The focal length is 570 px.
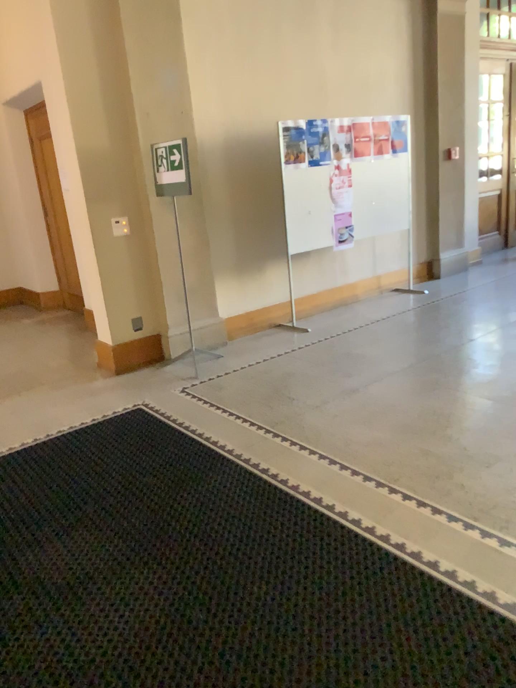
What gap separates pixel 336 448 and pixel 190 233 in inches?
100

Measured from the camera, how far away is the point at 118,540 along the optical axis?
8.44ft

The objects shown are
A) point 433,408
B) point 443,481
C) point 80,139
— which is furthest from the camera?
point 80,139

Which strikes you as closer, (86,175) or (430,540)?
(430,540)

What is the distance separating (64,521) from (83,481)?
37 cm

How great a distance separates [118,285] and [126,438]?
63.1 inches

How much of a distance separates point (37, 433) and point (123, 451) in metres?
0.75

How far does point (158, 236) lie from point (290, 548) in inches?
122

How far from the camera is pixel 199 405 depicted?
4.00 metres

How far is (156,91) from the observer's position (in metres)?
4.55

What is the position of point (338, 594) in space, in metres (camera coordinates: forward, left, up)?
(2.12, -0.30, -0.96)

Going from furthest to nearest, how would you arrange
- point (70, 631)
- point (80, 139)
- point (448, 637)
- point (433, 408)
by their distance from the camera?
point (80, 139) > point (433, 408) > point (70, 631) > point (448, 637)

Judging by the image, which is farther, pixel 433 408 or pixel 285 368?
pixel 285 368

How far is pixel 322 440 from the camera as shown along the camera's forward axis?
10.9 feet

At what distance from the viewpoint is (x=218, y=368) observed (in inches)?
185

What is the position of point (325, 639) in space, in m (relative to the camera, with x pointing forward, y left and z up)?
(1.92, -0.23, -1.02)

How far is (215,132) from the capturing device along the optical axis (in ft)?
16.3

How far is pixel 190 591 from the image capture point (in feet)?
7.27

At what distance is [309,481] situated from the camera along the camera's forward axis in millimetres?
2898

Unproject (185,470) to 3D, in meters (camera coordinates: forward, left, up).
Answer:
(3.14, 0.39, -0.74)

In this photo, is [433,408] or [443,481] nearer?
[443,481]

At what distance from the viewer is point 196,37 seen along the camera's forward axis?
480 cm

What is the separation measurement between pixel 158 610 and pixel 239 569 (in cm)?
35
